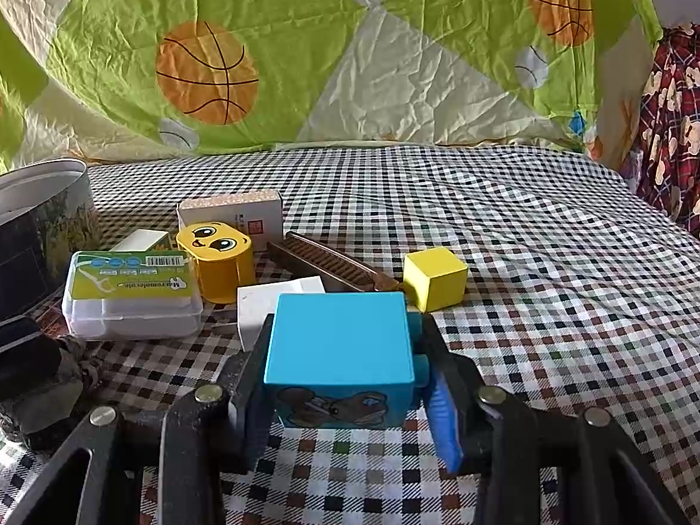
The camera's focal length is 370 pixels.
**Question:** how wide is the yellow cube, more than 3 in?
**Answer:** No.

**Question:** what depth is the yellow cube at
Answer in a sentence.
**Answer:** The image puts the yellow cube at a depth of 7.7 in.

**Question:** Give me the depth of the blue block @ (341, 369). Answer in a sentence.
**Answer:** From the viewpoint of this photo, the blue block @ (341, 369) is 3.4 in away.

**Question:** How far off is the blue block @ (341, 369) from the yellow cube @ (433, 275)? Answer in a sentence.
**Answer:** In the real scene, the yellow cube @ (433, 275) and the blue block @ (341, 369) are separated by 4.7 in, point to point.

